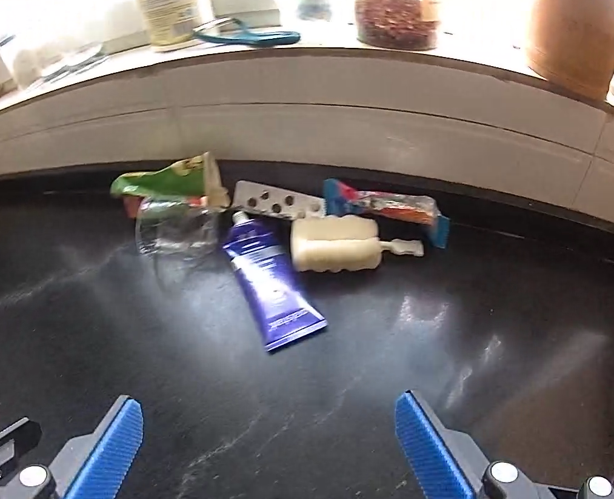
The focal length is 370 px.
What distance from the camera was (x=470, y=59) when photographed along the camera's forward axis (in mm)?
272

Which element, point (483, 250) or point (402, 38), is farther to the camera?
point (483, 250)

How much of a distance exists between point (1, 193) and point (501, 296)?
33.00 inches

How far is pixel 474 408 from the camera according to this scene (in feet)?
0.824

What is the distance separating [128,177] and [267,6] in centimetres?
25.4

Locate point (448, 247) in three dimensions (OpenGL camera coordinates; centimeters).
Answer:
(14.5, 0.5, -36.2)

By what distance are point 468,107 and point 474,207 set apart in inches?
4.30

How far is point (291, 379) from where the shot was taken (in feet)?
0.922

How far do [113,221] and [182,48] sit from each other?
236mm

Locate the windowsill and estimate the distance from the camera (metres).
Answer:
[329,37], 0.310 metres

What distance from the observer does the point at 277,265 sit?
344mm

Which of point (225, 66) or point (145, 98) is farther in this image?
point (145, 98)

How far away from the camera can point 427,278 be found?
0.337 metres

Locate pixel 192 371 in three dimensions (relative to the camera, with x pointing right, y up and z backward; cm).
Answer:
(-9.6, -10.2, -29.0)

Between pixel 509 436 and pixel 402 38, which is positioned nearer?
pixel 509 436

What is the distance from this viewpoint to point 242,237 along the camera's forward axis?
36.8 cm

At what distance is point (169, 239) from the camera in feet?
1.173

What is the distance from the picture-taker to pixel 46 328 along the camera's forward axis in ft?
1.083
